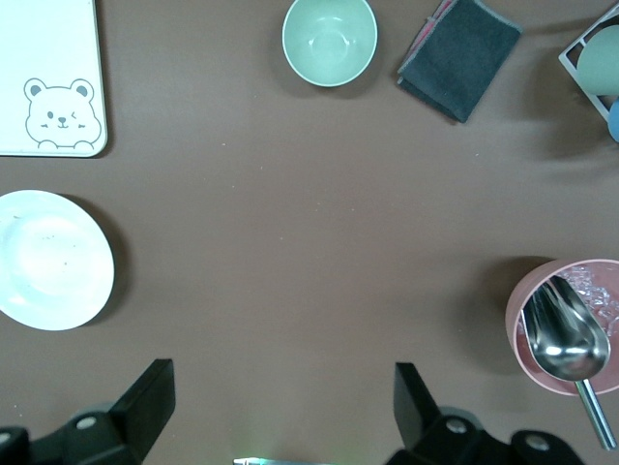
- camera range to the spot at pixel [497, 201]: 56 cm
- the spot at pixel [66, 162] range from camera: 57 cm
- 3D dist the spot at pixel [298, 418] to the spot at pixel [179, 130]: 51 cm
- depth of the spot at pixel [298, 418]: 65 cm
